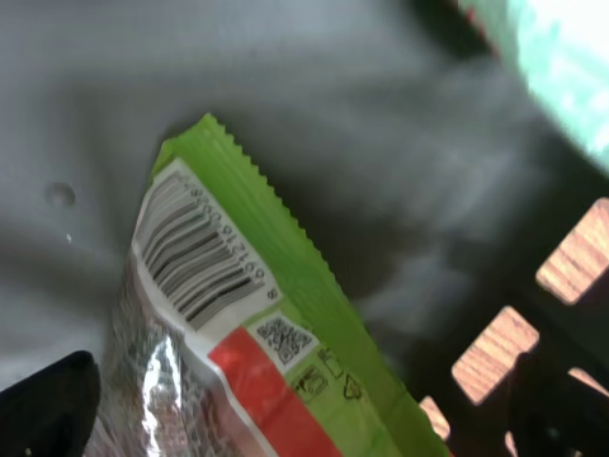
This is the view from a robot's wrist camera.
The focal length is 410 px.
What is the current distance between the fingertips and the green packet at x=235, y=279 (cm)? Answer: My estimate: 3.2 cm.
